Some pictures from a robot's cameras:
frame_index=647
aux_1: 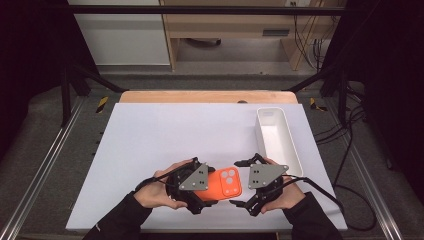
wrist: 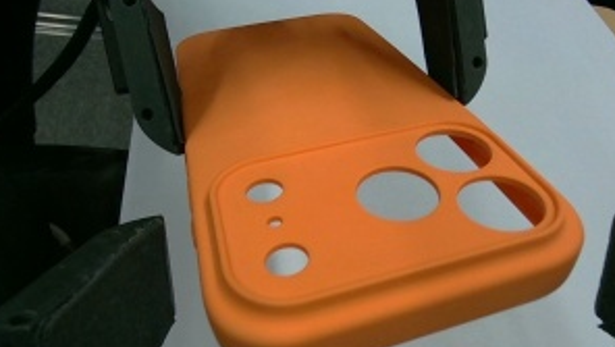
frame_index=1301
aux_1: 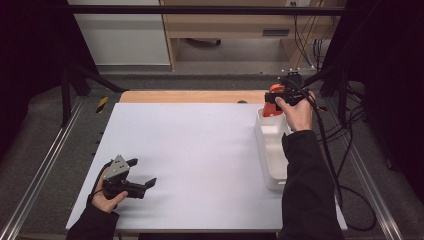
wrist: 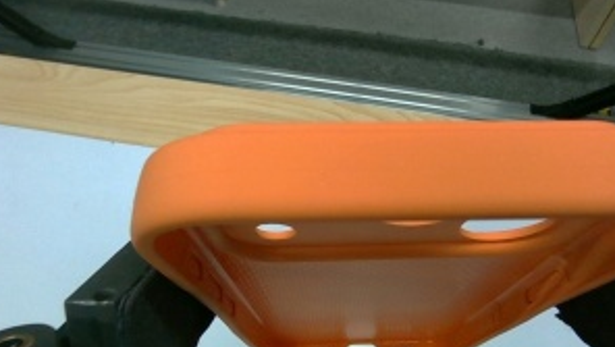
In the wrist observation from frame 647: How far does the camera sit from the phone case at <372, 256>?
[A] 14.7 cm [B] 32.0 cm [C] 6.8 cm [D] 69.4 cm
C
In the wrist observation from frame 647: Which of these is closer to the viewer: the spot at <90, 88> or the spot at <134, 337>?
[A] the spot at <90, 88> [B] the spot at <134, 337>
B
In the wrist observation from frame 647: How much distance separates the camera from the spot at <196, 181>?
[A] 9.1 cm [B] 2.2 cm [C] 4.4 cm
A
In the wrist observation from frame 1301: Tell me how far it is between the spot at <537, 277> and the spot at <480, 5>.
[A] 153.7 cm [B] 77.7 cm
A
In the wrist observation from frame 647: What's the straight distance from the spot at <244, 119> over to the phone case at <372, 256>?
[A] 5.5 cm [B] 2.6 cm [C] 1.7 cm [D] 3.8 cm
A
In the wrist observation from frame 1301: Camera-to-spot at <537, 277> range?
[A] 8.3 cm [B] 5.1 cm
A
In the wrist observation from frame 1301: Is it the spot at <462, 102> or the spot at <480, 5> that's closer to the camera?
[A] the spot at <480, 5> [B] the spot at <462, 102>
B
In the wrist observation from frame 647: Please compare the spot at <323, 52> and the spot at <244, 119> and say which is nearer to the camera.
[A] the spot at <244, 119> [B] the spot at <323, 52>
A
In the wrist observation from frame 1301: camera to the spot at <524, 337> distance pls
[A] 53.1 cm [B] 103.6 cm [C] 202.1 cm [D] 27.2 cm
D
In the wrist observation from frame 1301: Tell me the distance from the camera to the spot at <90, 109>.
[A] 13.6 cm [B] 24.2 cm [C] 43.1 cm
C
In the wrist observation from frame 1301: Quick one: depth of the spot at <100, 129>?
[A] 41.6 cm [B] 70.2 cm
A
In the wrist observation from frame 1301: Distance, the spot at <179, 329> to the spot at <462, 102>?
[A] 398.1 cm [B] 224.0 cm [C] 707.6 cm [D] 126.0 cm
D
